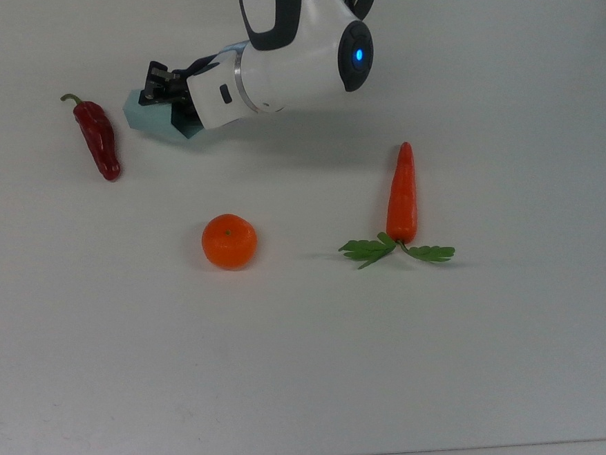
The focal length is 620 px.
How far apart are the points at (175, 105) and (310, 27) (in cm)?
27.3
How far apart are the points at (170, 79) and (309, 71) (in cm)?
22.1
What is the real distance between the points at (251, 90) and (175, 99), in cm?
15.9
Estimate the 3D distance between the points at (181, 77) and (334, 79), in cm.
22.9
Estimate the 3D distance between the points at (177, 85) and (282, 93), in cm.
17.3
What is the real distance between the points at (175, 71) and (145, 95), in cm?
9.0
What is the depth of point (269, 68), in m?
0.665
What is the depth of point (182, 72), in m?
0.775
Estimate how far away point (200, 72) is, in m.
0.686
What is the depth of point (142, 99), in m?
0.871
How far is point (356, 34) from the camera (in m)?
0.630
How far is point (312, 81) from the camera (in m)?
0.638
